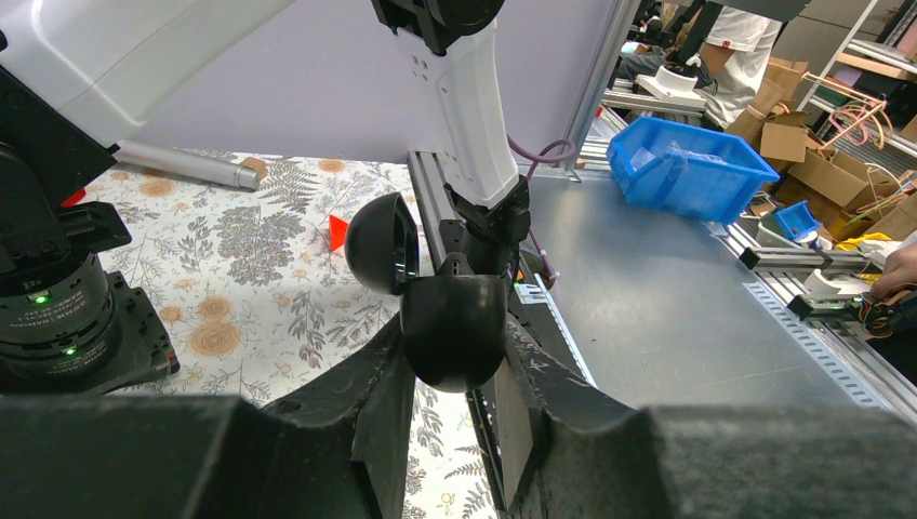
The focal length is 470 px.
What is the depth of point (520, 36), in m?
0.720
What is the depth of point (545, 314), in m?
0.561
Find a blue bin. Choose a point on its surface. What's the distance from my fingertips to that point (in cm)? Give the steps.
Where the fingertips would meet: at (453, 323), depth ≈ 14.9 cm
Blue bin: at (692, 173), depth ≈ 76.4 cm
Forward = object depth - fingertip depth = 76.4 - 14.9 = 61.5 cm
Right of the fingertips ≈ 38.5 cm
Down from the fingertips ≈ -16.9 cm
Straight-line distance = sqrt(forward^2 + right^2 + down^2) = sqrt(61.5^2 + 38.5^2 + (-16.9)^2) = 74.5 cm
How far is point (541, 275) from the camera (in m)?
0.618
